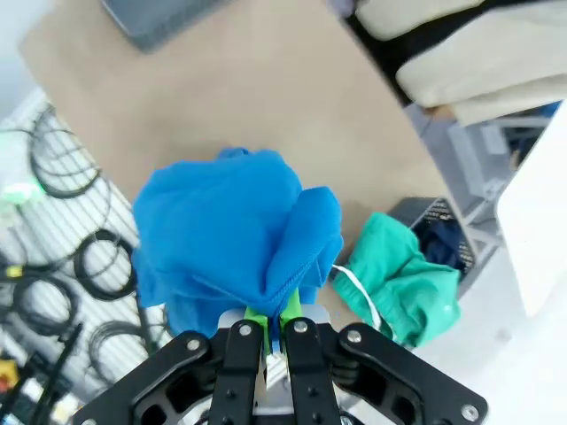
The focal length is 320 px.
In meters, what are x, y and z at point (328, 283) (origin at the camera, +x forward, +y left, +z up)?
(0.716, -0.098, -0.143)

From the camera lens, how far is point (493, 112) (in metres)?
0.694

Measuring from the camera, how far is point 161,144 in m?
0.583

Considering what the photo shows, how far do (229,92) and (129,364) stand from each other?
2.445 feet

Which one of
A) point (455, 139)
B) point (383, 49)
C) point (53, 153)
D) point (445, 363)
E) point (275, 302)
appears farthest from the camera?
point (455, 139)

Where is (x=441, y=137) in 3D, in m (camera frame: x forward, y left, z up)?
(1.782, -0.964, 0.506)

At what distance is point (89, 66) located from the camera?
0.514 meters

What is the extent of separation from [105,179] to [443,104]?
0.917 metres

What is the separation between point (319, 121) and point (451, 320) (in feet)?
1.627

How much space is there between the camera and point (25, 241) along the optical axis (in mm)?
638

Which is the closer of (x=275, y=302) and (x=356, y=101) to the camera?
(x=275, y=302)

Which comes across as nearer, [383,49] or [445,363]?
[383,49]

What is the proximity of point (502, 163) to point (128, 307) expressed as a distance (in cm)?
225.0

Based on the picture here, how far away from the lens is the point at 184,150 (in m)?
0.596

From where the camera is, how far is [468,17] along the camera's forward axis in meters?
0.518

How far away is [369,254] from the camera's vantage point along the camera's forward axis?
0.561 meters

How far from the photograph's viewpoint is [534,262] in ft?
3.096

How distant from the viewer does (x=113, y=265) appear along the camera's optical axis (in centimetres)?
72.0

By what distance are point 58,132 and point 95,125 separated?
207 mm

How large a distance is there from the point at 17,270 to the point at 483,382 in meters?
2.009

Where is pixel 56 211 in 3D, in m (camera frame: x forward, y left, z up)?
(0.661, 0.565, 0.022)

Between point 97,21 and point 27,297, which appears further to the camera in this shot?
point 27,297

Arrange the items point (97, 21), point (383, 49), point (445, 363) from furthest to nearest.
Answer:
point (445, 363)
point (383, 49)
point (97, 21)
